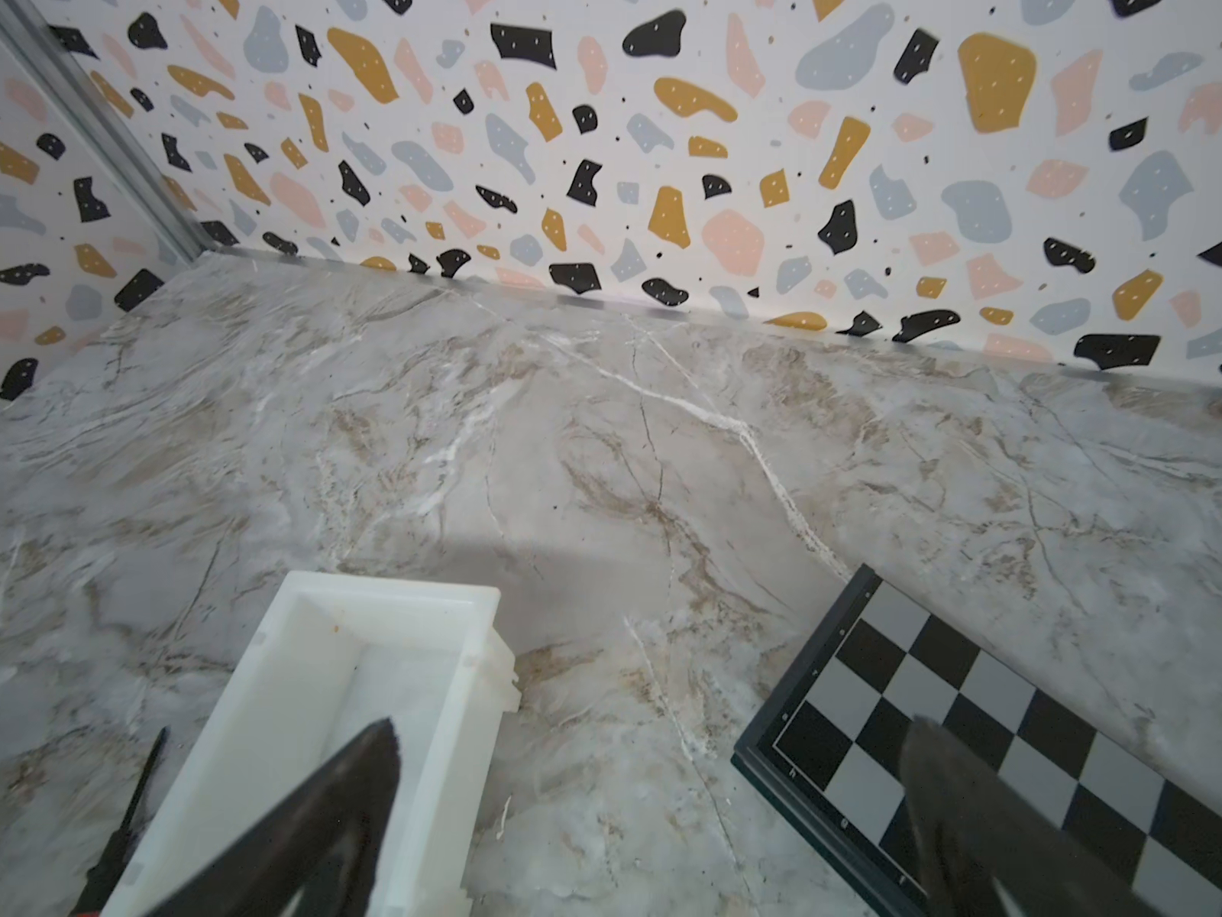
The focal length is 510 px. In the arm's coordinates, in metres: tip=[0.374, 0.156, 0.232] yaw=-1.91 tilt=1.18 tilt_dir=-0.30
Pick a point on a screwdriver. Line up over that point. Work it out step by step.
Screwdriver: pixel (116, 845)
Going straight down, the gripper lands at: (691, 865)
Error right in the image ≈ -0.308 m
Error up in the image ≈ 0.005 m
Image right, in the arm's axes = (cos(yaw), sin(yaw)) = (cos(-1.91), sin(-1.91)) = (-0.333, -0.943)
Image up, in the arm's axes = (-sin(yaw), cos(yaw)) = (0.943, -0.333)
Move = error right × image right + error up × image up = -0.308 × (-0.333, -0.943) + 0.005 × (0.943, -0.333) = (0.107, 0.289) m
Goal = tip + move = (0.374, 0.156) + (0.107, 0.289) = (0.481, 0.445) m
Distance to move = √(0.107² + 0.289²) = 0.308 m
Lined up to begin with (within 0.02 m)? 0.308 ≥ 0.02, so no
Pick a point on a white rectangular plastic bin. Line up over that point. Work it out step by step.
White rectangular plastic bin: pixel (360, 647)
Going straight down, the gripper lands at: (691, 865)
Error right in the image ≈ -0.203 m
Error up in the image ≈ 0.100 m
Image right, in the arm's axes = (cos(yaw), sin(yaw)) = (cos(-1.91), sin(-1.91)) = (-0.333, -0.943)
Image up, in the arm's axes = (-sin(yaw), cos(yaw)) = (0.943, -0.333)
Move = error right × image right + error up × image up = -0.203 × (-0.333, -0.943) + 0.100 × (0.943, -0.333) = (0.162, 0.158) m
Goal = tip + move = (0.374, 0.156) + (0.162, 0.158) = (0.536, 0.314) m
Distance to move = √(0.162² + 0.158²) = 0.226 m
Lined up to begin with (within 0.02 m)? 0.226 ≥ 0.02, so no
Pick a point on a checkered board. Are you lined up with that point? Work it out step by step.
Checkered board: pixel (885, 666)
Going straight down, the gripper lands at: (691, 865)
Error right in the image ≈ 0.105 m
Error up in the image ≈ 0.076 m
Image right, in the arm's axes = (cos(yaw), sin(yaw)) = (cos(-1.91), sin(-1.91)) = (-0.333, -0.943)
Image up, in the arm's axes = (-sin(yaw), cos(yaw)) = (0.943, -0.333)
Move = error right × image right + error up × image up = 0.105 × (-0.333, -0.943) + 0.076 × (0.943, -0.333) = (0.037, -0.124) m
Goal = tip + move = (0.374, 0.156) + (0.037, -0.124) = (0.411, 0.032) m
Distance to move = √(0.037² + (-0.124)²) = 0.129 m
Lined up (within 0.02 m)? 0.129 ≥ 0.02, so no
